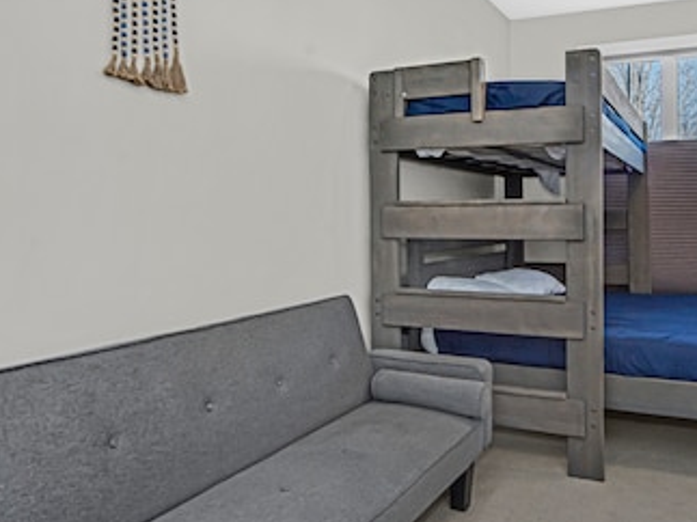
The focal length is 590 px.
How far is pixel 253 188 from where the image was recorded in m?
2.32

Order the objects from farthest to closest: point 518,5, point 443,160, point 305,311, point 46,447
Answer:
point 518,5 > point 443,160 > point 305,311 > point 46,447

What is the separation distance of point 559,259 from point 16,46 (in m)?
4.07

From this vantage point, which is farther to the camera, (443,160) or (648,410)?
(443,160)

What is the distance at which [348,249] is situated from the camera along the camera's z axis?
2805mm

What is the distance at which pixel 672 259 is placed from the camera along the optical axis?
4209 millimetres

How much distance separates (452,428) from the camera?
2.10 meters

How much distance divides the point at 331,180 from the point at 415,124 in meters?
0.46

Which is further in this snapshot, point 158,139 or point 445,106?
point 445,106

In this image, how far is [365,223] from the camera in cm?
292

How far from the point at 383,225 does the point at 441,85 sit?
70 centimetres

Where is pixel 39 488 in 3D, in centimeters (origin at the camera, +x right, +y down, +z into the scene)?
(-63, 47, 146)

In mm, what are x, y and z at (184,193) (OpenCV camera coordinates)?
(-506, -227, 2059)

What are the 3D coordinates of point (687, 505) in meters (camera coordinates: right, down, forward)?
(1.32, 0.96, 2.15)

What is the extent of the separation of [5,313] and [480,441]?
1.51 meters

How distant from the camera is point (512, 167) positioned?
3845 mm

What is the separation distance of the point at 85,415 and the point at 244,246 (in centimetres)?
85

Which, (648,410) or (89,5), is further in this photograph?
(648,410)

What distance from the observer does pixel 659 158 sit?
4198 mm

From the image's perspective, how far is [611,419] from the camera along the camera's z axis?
315 cm

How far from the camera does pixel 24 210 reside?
165 cm

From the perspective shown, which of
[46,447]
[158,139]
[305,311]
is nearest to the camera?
[46,447]

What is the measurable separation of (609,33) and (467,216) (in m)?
2.86
